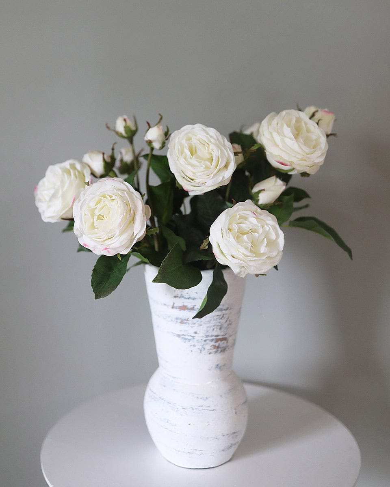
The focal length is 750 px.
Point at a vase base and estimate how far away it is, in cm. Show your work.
Pixel: (195, 419)
Endpoints: (144, 409), (245, 427)
Size in pixels = sqrt((245 - 144)**2 + (427 - 409)**2) = 103 px
Physical size ~ 13.4 cm
Distance from the camera = focal length * physical size / size in pixels = 750 * 13.4 / 103 = 97.6 cm
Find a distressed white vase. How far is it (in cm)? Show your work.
Pixel: (195, 375)
Endpoints: (198, 467), (202, 271)
Size in pixels = sqrt((202 - 198)**2 + (467 - 271)**2) = 196 px
Physical size ~ 25.5 cm
Distance from the camera = focal length * physical size / size in pixels = 750 * 25.5 / 196 = 97.6 cm
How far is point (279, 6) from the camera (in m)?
1.172
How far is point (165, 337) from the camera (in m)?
0.992
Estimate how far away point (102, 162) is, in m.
0.980
